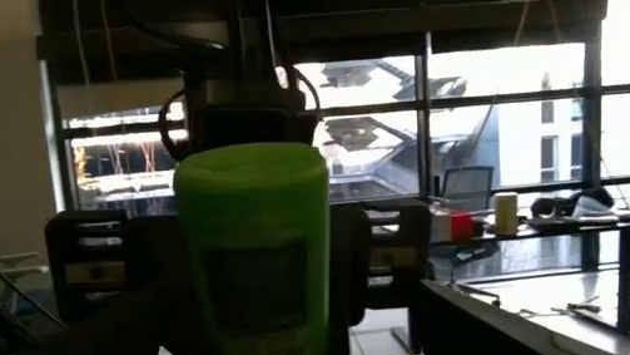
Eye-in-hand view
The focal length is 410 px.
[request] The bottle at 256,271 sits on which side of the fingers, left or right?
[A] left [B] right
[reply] [A]
